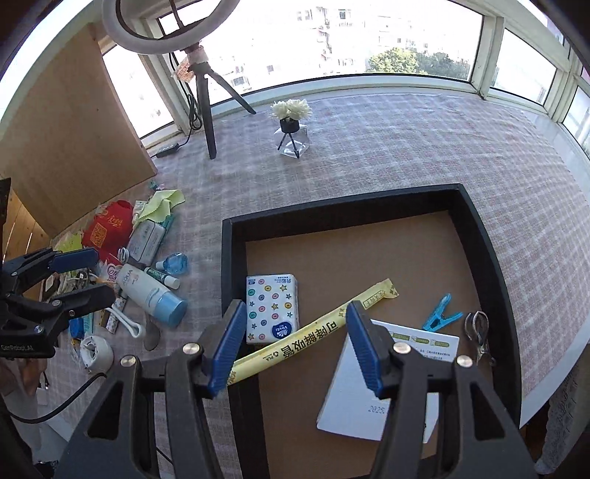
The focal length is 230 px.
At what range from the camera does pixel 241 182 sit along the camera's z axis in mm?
355

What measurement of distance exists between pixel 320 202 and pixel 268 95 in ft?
1.23

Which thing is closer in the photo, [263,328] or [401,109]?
[263,328]

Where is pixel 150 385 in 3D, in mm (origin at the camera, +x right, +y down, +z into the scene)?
(-55, 53, 61)

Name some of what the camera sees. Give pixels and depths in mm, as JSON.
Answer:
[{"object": "blue clothespin", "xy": [440, 313], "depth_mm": 211}, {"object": "black tray", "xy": [483, 235], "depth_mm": 208}, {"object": "tissue pack", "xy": [271, 308], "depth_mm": 229}, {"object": "white box", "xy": [359, 398], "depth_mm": 171}, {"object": "metal clamp", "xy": [477, 331], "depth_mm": 186}, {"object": "long yellow packet", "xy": [325, 327], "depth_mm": 211}]

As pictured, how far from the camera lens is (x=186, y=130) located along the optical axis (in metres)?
0.45

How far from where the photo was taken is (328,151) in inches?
14.17

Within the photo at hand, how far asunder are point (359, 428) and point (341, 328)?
0.12 m

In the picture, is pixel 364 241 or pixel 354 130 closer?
pixel 364 241

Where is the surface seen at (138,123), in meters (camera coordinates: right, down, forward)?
(-0.418, -0.327, 0.434)

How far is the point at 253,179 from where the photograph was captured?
0.35 m

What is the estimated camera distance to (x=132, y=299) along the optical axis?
26.4cm

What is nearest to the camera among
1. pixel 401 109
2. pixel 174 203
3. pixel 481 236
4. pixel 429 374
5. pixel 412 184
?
pixel 429 374

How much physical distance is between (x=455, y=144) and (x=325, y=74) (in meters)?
0.35

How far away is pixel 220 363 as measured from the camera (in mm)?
74

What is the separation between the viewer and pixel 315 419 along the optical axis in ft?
0.64

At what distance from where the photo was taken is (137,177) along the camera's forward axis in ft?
1.32

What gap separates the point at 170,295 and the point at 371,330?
0.27 metres
